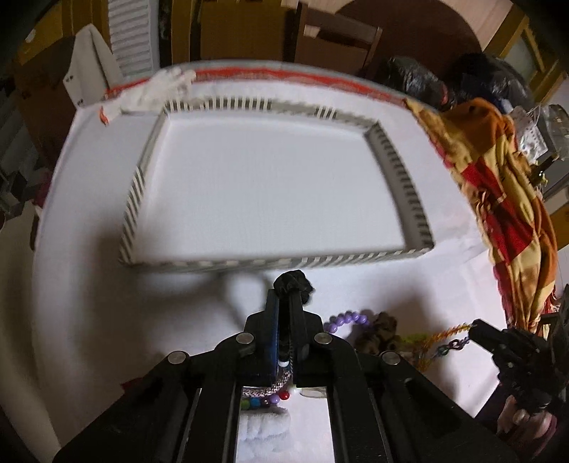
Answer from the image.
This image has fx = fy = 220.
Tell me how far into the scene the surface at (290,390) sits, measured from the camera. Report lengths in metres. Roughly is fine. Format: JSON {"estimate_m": 0.16}
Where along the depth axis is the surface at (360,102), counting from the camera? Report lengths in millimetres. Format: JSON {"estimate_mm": 398}
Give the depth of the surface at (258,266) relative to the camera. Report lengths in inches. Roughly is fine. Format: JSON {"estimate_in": 7}
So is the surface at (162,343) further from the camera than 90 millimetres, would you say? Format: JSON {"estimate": true}
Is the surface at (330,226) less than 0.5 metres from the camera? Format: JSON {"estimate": true}
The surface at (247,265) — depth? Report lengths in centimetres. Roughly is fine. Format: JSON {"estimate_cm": 17}
